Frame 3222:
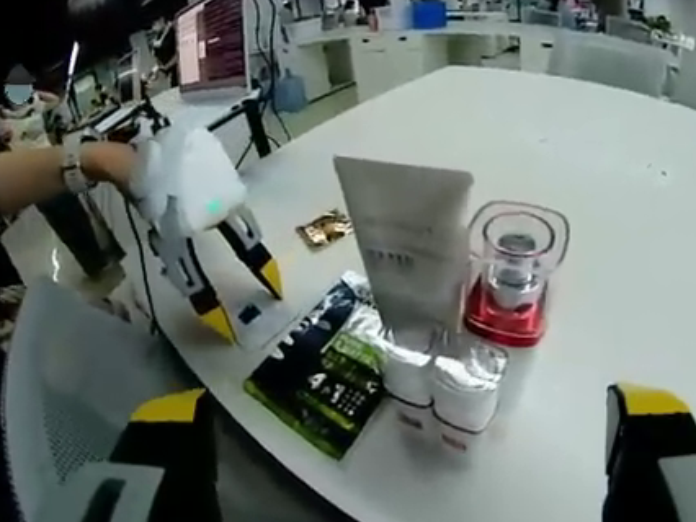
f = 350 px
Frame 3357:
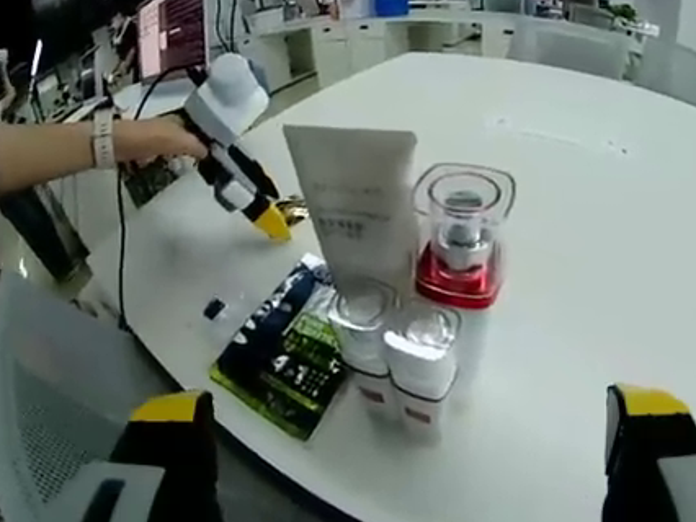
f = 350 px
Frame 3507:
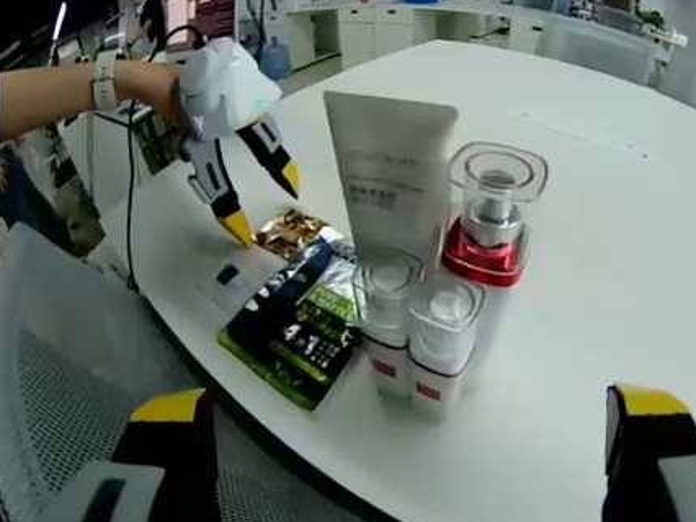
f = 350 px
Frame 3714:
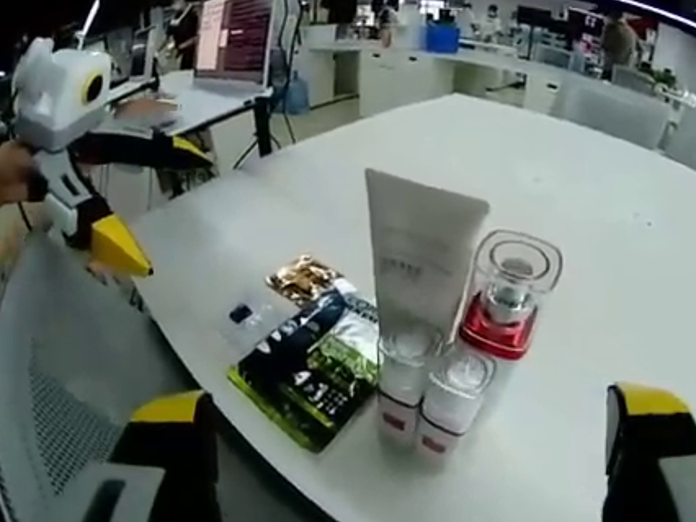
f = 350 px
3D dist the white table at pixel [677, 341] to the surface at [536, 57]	141.4 in
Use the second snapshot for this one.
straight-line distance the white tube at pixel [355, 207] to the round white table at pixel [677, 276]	13.5 in
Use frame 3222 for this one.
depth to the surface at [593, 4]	85.1 in
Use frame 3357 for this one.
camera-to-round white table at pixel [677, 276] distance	9.1 in
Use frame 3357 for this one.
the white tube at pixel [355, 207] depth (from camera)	5.7 in
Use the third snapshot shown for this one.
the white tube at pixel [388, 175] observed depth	5.6 in
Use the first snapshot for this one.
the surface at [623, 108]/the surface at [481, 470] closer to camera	the surface at [481, 470]
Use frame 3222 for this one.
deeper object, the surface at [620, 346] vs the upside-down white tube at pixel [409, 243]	the surface at [620, 346]
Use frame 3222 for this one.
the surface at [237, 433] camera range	10.1 in
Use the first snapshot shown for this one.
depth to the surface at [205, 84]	25.7 in
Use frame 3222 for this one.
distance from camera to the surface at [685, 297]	8.4 in
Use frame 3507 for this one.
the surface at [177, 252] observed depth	14.7 in
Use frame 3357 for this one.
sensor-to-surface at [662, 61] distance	34.6 in
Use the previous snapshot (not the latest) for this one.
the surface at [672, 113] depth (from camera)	19.8 in
